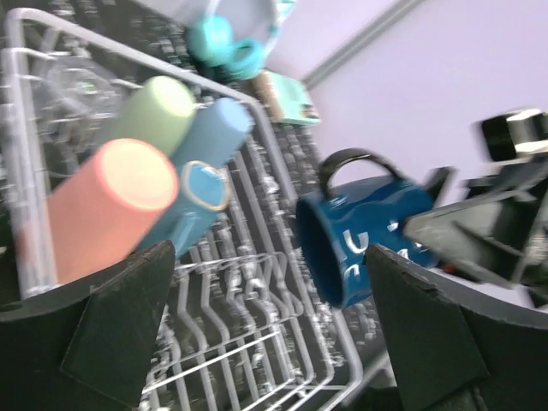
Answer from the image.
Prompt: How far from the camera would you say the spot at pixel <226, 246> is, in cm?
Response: Its depth is about 48.4cm.

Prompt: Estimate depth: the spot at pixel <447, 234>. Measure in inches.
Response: Close to 8.8in.

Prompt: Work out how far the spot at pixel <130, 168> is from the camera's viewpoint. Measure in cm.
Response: It's roughly 23.2cm from the lens.

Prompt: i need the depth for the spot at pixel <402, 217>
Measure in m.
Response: 0.225m.

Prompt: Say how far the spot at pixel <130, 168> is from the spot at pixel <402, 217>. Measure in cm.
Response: Just about 19.0cm.

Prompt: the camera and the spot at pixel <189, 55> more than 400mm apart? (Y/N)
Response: Y.

